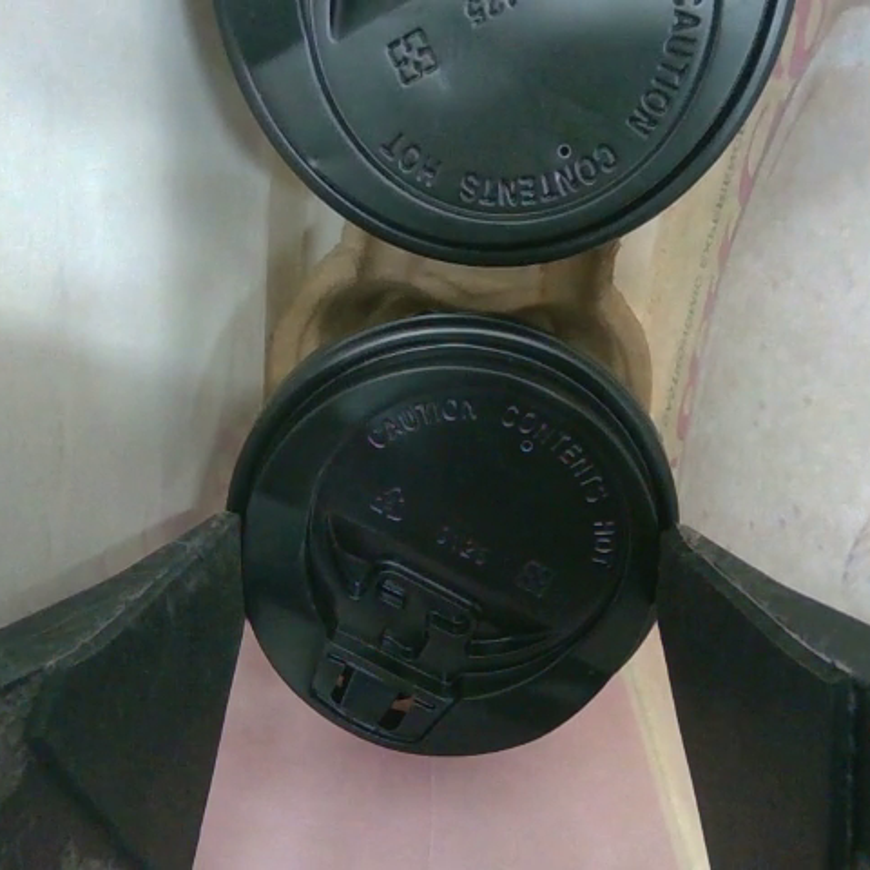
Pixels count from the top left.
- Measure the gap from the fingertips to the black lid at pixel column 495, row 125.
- ~7.4 centimeters
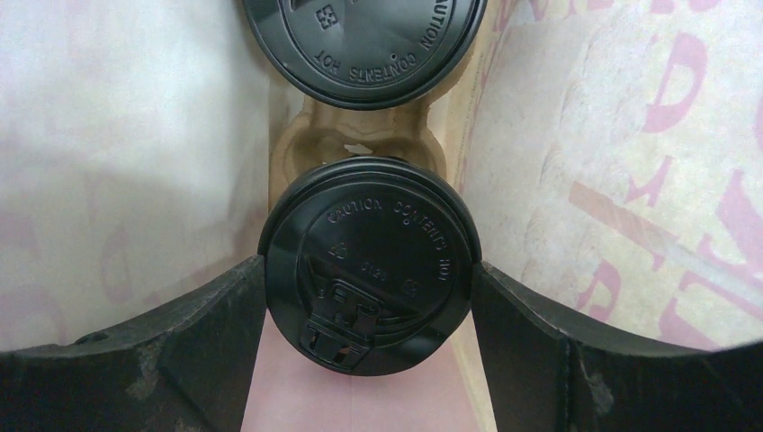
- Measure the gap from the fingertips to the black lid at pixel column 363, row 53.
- ~7.6 centimeters
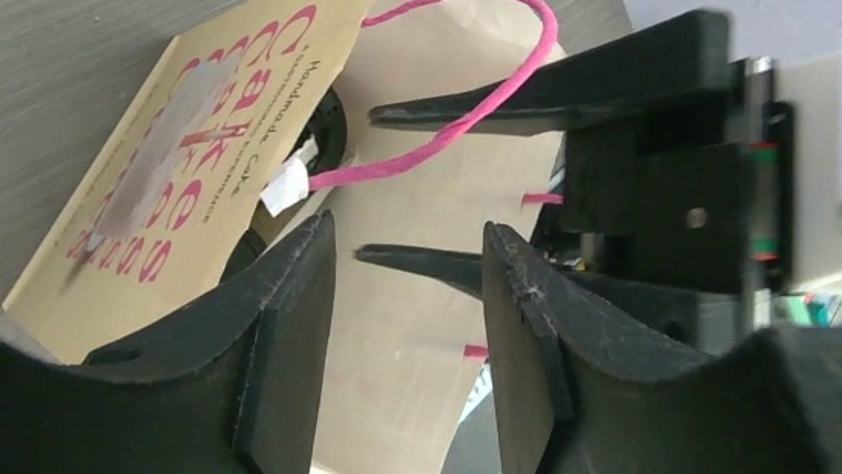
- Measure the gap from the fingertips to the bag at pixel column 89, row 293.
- ~21.0 centimeters
